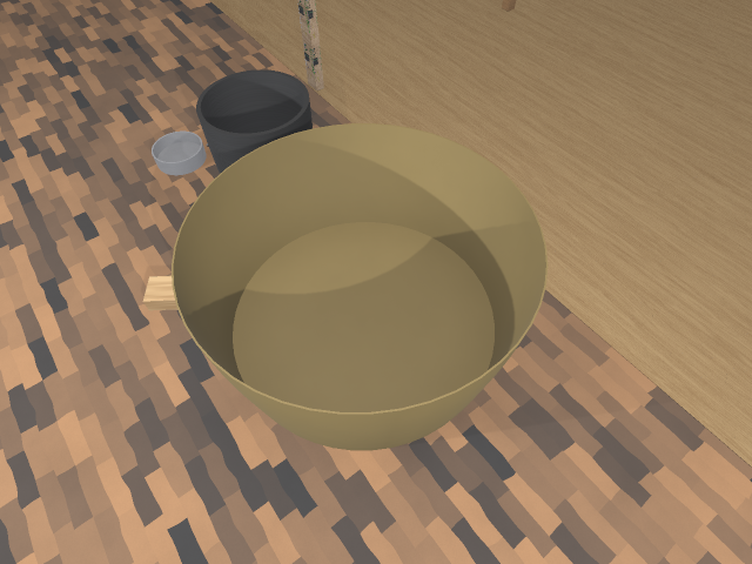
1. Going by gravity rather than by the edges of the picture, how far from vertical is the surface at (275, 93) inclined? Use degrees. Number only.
1
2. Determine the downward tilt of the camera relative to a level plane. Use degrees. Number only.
54
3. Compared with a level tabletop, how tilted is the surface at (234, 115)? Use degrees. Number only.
88
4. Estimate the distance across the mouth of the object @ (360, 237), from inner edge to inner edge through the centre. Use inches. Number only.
9.1
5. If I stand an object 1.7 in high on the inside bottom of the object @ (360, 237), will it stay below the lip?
Yes
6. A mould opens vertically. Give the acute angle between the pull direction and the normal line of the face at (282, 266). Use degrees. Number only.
0
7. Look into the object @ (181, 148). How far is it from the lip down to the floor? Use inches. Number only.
0.5
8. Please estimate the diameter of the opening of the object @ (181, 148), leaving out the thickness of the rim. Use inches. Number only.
1.9
